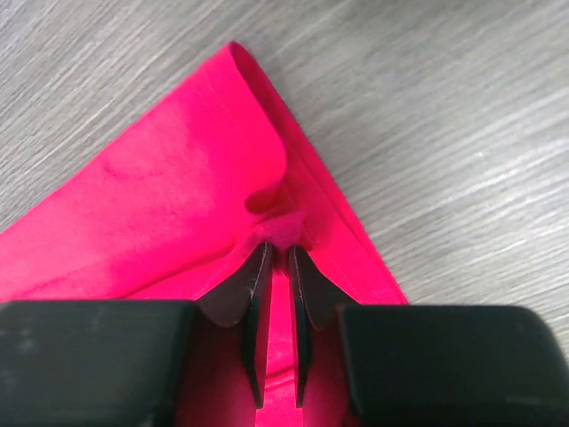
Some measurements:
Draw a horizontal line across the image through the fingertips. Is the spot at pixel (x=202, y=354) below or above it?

below

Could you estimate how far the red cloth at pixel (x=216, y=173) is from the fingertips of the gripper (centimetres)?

4.8 cm

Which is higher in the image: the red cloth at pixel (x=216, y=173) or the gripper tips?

the red cloth at pixel (x=216, y=173)

